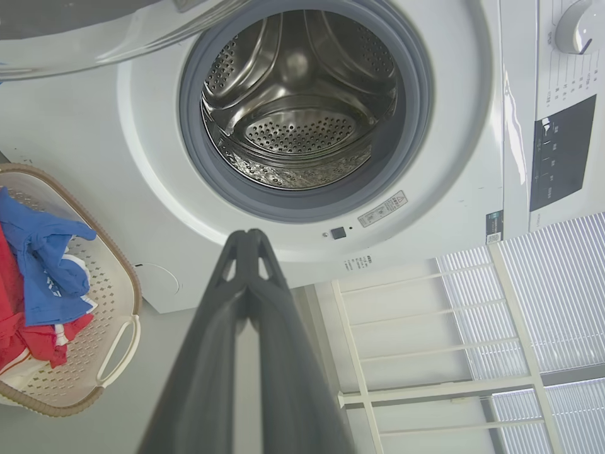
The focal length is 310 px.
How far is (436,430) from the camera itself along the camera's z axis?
1.825 meters

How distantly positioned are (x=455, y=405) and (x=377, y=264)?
1684 millimetres

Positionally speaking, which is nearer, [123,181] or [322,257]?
[123,181]

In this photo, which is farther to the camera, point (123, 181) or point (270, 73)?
point (270, 73)

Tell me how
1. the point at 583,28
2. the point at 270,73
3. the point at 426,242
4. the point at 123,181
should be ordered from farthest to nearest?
the point at 270,73, the point at 426,242, the point at 123,181, the point at 583,28

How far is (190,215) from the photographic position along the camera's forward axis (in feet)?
1.690

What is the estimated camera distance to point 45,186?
37.5 cm

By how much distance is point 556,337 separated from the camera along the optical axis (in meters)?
1.762

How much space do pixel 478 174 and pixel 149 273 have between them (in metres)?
0.602

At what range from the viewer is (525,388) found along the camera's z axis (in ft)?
5.720

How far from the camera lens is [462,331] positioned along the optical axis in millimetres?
1863

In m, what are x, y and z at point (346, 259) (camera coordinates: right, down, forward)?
(0.076, 0.058, 0.570)

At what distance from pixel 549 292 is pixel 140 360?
2016 mm

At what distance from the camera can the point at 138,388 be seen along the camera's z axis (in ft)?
2.009

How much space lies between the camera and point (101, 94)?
37.0 cm

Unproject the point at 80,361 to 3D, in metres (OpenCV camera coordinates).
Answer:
(-0.326, 0.201, 0.415)

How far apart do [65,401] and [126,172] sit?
1.056ft

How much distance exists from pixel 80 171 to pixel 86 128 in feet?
0.266

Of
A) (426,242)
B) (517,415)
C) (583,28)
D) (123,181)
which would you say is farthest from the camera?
(517,415)

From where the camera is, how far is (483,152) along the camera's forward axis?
0.453 meters

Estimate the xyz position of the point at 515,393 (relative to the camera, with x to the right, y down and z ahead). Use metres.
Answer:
(1.118, 0.882, 1.761)

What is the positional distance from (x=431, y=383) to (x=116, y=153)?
6.598 ft

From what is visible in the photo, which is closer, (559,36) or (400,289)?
(559,36)
